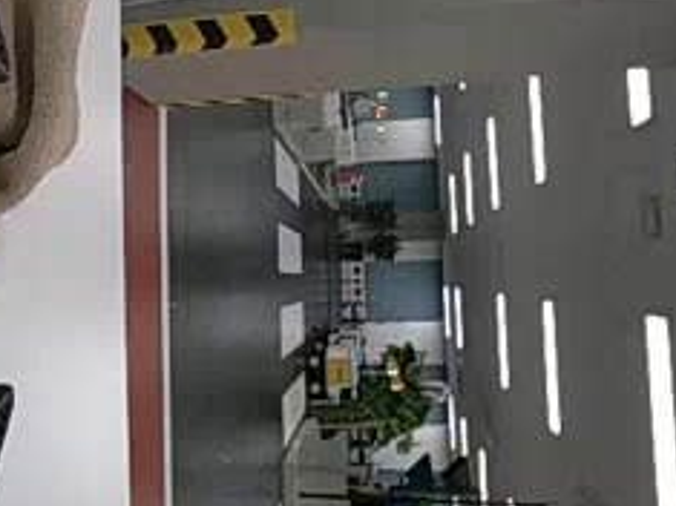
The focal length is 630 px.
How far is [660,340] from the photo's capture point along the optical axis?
392.3 cm

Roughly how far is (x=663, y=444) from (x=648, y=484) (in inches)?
19.58

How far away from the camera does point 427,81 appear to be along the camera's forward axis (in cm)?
290.6

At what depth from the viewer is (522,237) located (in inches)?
301.07

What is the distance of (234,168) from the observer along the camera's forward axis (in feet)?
15.664

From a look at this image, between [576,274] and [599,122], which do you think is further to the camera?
[576,274]

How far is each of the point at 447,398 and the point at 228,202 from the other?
7.350 meters

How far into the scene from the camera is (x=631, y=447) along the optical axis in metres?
4.570

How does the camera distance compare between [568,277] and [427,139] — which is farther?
[427,139]

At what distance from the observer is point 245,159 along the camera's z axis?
5.305 meters

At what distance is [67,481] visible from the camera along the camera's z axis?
1.672 ft

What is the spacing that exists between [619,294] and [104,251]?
181.91 inches

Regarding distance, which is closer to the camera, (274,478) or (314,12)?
(314,12)

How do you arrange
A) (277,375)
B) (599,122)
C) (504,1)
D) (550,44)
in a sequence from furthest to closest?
(277,375) > (599,122) > (550,44) > (504,1)

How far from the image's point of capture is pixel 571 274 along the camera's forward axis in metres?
5.772

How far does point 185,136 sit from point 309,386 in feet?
20.651

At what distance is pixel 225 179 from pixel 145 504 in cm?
244.7

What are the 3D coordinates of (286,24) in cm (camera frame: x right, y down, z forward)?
(-18.9, -82.1, 220.3)

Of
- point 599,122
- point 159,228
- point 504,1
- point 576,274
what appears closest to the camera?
point 504,1

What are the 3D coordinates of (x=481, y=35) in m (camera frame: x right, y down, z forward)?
(0.528, -0.814, 2.388)

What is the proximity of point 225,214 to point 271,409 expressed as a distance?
244.6 cm

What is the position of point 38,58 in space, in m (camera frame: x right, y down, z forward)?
(-0.163, -0.106, 0.319)

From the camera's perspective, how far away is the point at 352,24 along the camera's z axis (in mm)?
2183
